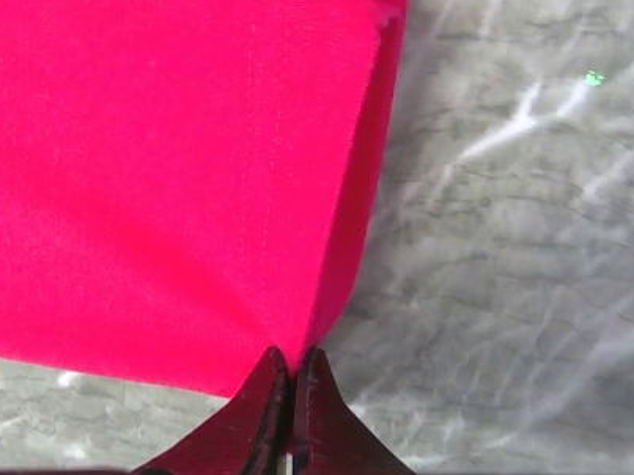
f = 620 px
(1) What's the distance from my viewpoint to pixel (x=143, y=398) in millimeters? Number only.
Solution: 171
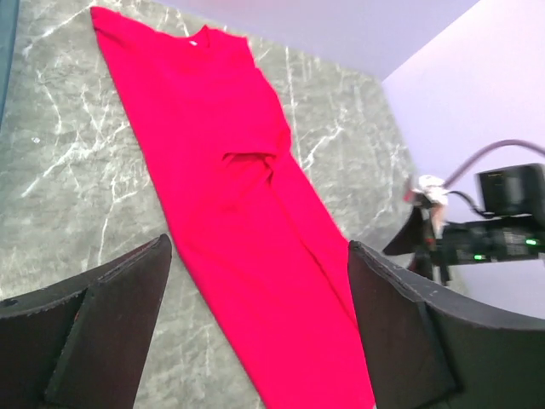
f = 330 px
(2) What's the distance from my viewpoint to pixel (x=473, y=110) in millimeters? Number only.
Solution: 745
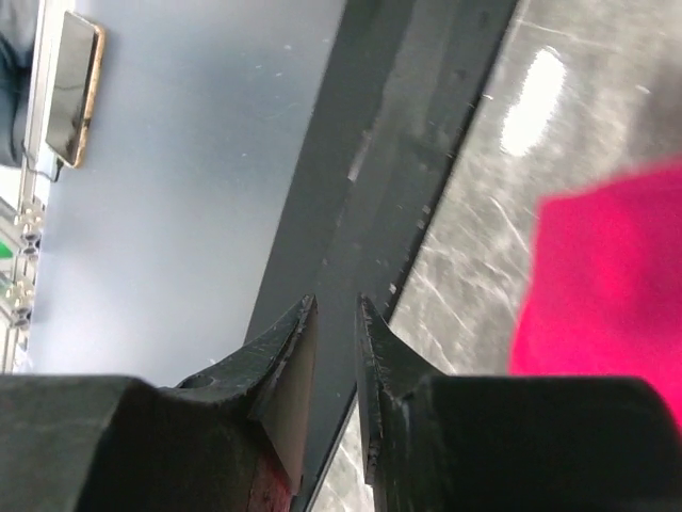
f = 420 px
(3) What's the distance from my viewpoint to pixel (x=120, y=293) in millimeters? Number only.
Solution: 497
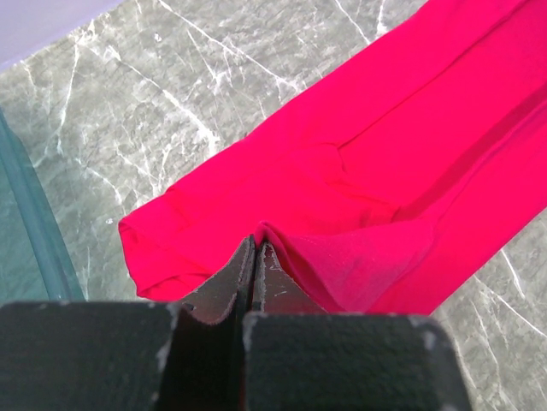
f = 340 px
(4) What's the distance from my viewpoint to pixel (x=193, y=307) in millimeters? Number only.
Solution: 75
